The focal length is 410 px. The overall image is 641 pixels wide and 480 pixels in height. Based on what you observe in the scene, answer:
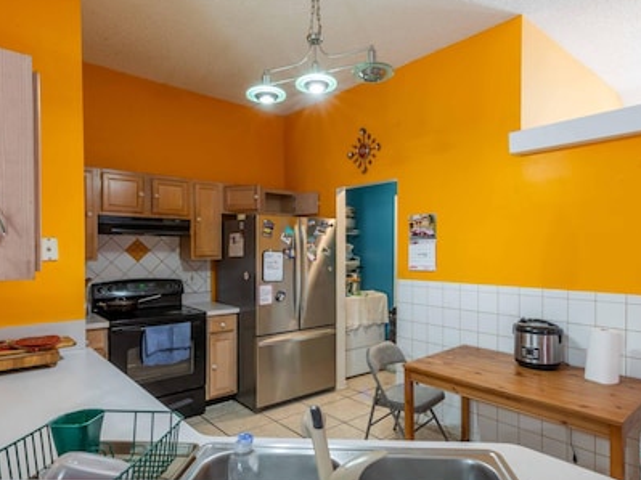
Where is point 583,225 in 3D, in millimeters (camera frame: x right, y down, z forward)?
(1553, -82, 2301)

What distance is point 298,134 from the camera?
4.41 metres

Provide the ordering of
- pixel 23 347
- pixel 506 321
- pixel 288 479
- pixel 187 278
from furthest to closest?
pixel 187 278 → pixel 506 321 → pixel 23 347 → pixel 288 479

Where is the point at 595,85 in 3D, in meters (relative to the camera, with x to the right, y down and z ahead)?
(2.30, -1.28, 3.30)

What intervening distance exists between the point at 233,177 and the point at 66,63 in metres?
2.18

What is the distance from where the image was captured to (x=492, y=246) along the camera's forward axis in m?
2.69

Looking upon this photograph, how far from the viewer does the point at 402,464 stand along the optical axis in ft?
3.25

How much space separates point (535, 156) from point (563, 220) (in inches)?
17.2

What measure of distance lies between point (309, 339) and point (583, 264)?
7.38 ft

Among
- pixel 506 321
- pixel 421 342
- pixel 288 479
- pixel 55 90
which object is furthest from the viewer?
pixel 421 342

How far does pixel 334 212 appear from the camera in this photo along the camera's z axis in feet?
12.9

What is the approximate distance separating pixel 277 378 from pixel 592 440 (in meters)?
2.28

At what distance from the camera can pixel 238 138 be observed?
14.2 ft

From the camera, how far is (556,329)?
221cm

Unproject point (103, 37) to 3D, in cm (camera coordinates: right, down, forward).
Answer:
(-154, -145, 305)

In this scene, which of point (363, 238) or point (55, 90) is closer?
point (55, 90)

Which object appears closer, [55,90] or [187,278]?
[55,90]

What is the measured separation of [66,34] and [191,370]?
2.35 meters

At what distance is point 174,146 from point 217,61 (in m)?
0.95

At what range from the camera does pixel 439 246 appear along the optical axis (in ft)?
9.89

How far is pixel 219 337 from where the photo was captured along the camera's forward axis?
3.44m

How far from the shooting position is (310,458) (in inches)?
39.8

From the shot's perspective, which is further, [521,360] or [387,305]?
[387,305]
